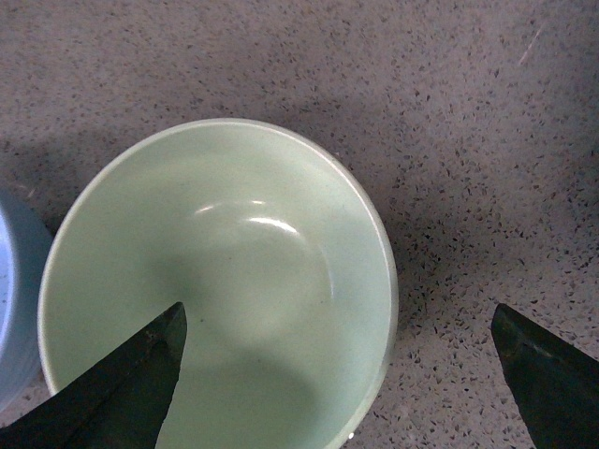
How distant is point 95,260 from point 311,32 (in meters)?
0.158

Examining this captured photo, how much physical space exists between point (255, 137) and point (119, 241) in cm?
7.3

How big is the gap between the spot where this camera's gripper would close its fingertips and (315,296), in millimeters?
74

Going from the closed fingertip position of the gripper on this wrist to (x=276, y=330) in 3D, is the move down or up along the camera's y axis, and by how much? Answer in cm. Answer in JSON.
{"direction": "down", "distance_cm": 2.5}

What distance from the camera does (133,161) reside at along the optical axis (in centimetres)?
13.8

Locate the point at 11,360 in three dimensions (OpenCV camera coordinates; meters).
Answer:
(-0.108, 0.050, 0.139)

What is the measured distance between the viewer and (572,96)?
17.4 cm

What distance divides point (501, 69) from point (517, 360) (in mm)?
152

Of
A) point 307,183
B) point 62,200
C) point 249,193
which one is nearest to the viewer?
point 307,183

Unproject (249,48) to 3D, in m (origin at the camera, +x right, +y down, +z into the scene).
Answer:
(-0.028, -0.101, 0.206)

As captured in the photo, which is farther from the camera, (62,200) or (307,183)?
(62,200)

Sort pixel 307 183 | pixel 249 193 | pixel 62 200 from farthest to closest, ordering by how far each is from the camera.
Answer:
pixel 62 200
pixel 249 193
pixel 307 183

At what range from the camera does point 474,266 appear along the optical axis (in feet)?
0.548

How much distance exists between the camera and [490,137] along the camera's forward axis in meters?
0.177

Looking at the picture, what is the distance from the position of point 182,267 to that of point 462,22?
18.9cm

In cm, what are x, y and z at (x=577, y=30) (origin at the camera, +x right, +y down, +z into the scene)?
(13.5, -9.7, 18.0)

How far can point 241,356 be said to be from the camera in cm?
17.5

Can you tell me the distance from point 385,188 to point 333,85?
6.2cm

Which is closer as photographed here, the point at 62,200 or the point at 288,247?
the point at 288,247

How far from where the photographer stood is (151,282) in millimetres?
175

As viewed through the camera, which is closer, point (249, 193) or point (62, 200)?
point (249, 193)

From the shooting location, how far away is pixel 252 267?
0.181 m

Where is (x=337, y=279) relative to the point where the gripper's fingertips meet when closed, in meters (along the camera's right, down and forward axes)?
(0.009, 0.000, 0.069)

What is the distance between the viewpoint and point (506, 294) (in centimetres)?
16.3

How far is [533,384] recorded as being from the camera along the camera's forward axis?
0.085 m

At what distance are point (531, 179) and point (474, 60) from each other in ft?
0.217

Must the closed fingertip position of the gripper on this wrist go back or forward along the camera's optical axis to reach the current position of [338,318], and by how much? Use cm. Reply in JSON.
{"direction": "forward", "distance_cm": 6.7}
